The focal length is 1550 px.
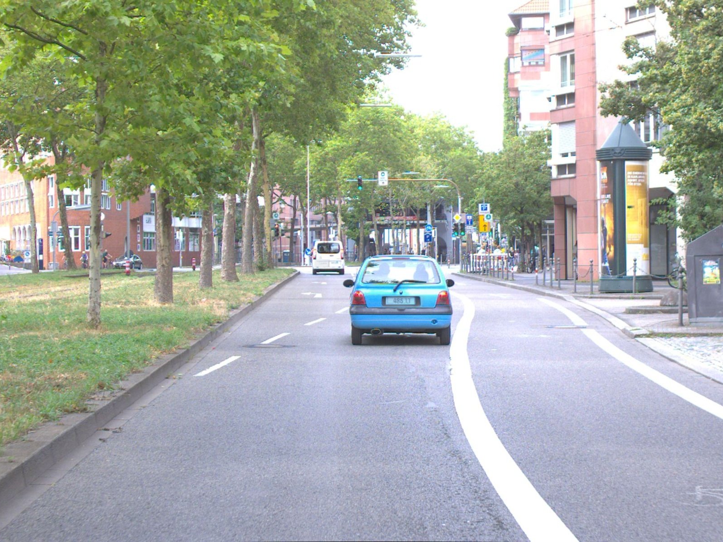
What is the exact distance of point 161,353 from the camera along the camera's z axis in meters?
18.3

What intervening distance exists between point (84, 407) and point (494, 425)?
345cm

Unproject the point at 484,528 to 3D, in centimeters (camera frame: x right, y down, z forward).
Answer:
(66, 139, 840)

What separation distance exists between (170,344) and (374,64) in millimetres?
48581

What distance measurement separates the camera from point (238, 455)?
11.3m

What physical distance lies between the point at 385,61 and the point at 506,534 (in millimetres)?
49931

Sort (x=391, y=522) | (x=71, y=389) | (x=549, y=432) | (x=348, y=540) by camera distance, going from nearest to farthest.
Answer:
(x=348, y=540) < (x=391, y=522) < (x=549, y=432) < (x=71, y=389)

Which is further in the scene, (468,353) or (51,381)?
(468,353)

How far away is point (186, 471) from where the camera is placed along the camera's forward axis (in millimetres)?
10371

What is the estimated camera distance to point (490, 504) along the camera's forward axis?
9.21 m

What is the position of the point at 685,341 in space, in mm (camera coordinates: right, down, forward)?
(5257, 1140, 25139)

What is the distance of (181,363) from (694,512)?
10.2 metres

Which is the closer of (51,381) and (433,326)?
(51,381)

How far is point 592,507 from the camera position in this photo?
9.13 m

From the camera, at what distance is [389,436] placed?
12.4m

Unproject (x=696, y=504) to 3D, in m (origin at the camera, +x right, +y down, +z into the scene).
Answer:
(2.00, 1.39, 9.26)

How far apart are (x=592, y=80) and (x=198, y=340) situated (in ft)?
130

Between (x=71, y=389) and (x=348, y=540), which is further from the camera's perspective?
(x=71, y=389)

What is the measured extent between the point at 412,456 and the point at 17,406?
3455mm

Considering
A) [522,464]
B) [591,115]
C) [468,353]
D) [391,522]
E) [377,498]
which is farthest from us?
[591,115]

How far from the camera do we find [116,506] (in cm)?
899

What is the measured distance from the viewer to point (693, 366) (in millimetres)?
20289

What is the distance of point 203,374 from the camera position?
18424 mm
